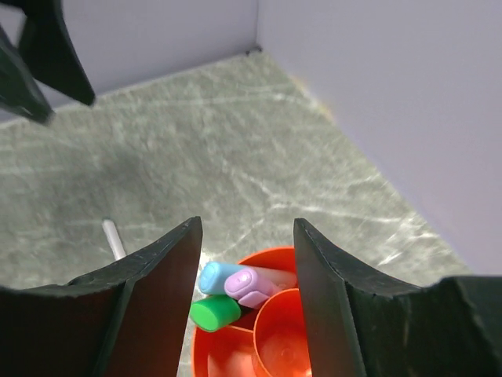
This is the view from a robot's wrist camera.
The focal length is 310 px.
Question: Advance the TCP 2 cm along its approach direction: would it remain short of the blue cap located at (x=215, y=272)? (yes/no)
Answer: No

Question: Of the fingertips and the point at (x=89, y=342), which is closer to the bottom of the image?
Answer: The point at (x=89, y=342)

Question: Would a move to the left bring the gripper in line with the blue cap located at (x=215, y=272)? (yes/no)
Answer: Yes

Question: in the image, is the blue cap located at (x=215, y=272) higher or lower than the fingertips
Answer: Lower

